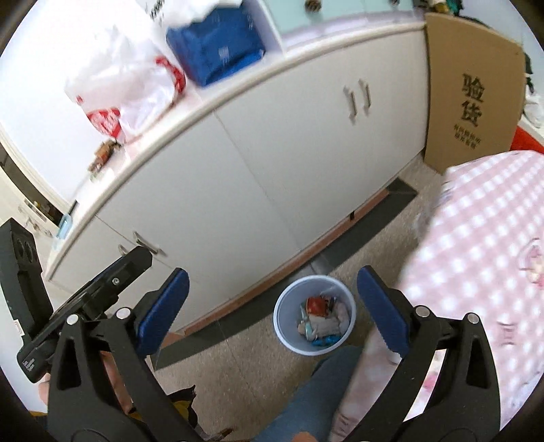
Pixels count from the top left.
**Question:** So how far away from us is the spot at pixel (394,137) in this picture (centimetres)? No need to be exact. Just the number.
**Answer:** 73

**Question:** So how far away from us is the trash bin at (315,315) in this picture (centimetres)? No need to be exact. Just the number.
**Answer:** 70

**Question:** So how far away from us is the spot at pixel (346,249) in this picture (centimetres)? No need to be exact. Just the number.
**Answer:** 89

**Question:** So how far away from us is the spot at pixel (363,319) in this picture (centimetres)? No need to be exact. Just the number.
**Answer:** 69

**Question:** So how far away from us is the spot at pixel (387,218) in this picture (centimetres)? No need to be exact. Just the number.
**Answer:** 89

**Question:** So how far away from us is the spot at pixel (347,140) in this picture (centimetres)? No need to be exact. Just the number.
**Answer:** 62

